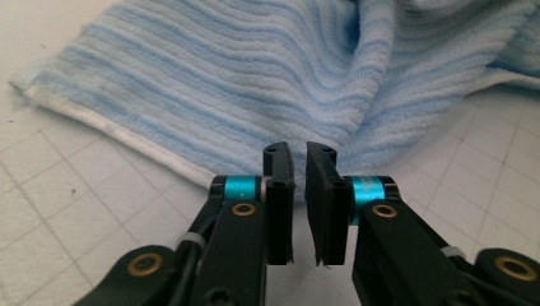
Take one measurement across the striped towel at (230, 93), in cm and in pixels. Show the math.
Physical span ≈ 25.6 cm
Opposite edges: (23, 93), (469, 93)
Span in the image = 469 − 23 = 446 px
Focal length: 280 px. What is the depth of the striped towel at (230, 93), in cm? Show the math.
Distance = focal length × physical span / span in the image = 280 × 25.6 / 446 = 16.1 cm
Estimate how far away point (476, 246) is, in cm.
12.5
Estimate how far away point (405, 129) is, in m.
0.152
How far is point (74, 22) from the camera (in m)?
0.198
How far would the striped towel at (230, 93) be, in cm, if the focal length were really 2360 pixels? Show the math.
Distance = focal length × physical span / span in the image = 2360 × 25.6 / 446 = 135.5 cm
